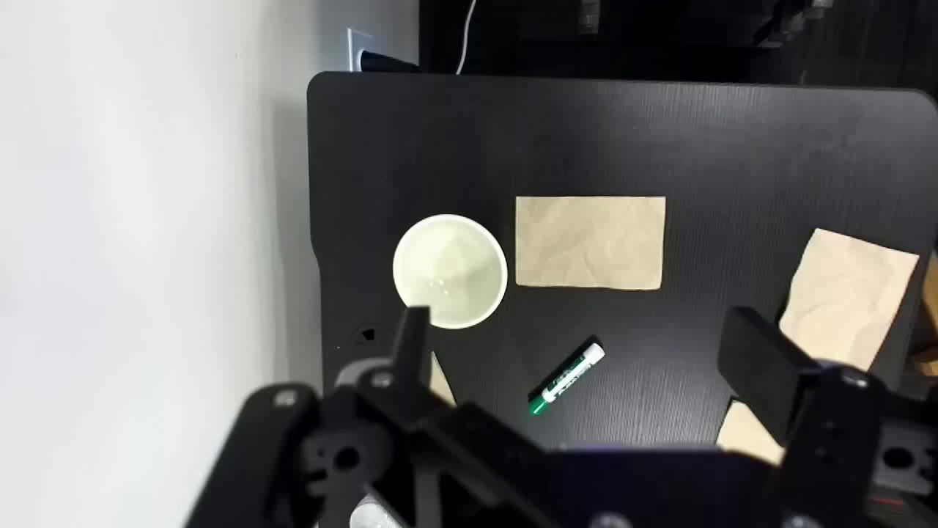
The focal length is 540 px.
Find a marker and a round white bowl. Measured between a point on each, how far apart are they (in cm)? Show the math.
Marker: pixel (568, 378), depth ≈ 65.7 cm
Round white bowl: pixel (447, 257), depth ≈ 64.0 cm
Difference across the image ≈ 20.8 cm
Depth difference = 65.7 - 64.0 = 1.7 cm
Distance = sqrt(difference across the image^2 + depth difference^2) = sqrt(20.8^2 + 1.7^2) = 20.9 cm
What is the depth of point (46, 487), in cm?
48.5
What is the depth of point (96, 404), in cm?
52.9
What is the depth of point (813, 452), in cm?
8.6
